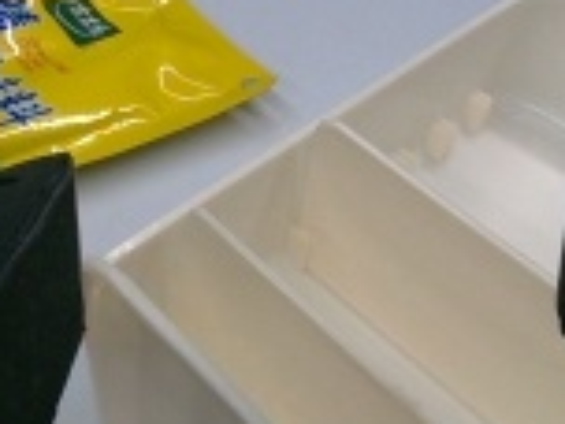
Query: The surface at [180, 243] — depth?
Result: Estimated at 19.4cm.
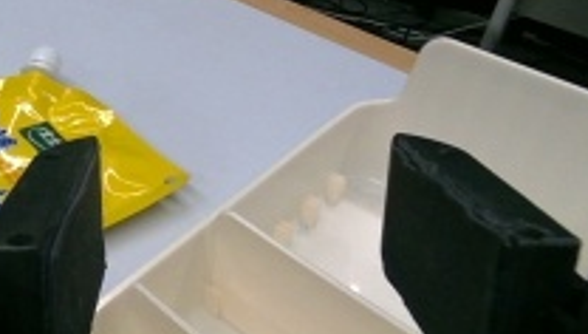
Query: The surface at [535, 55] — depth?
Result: Estimated at 204.9cm.
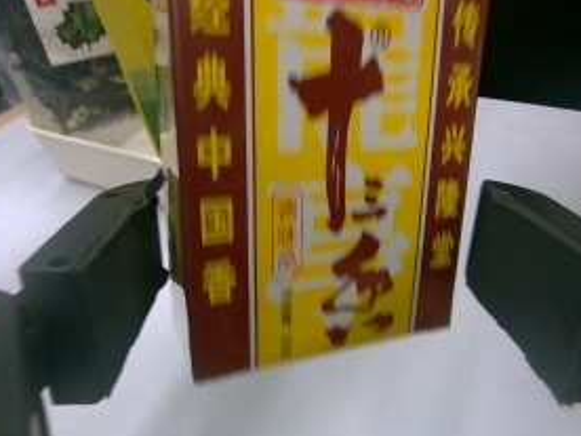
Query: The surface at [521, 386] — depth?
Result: Estimated at 19.8cm.
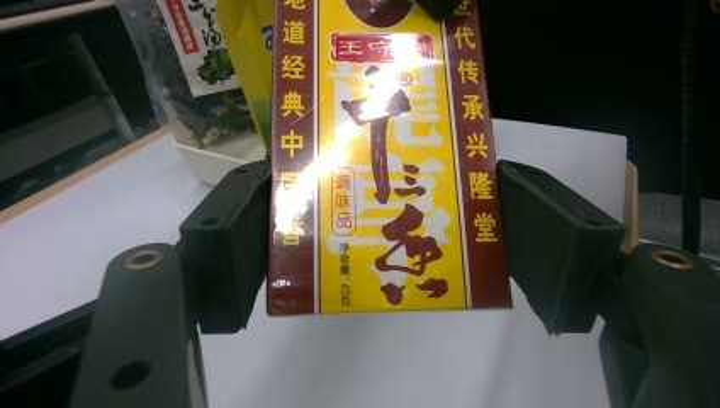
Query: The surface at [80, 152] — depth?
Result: Estimated at 160.5cm.
